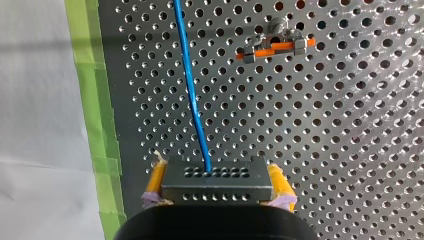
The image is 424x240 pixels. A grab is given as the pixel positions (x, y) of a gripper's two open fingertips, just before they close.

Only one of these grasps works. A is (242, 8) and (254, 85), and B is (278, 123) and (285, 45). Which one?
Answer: A

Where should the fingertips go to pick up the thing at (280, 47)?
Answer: [[270, 15], [279, 69]]

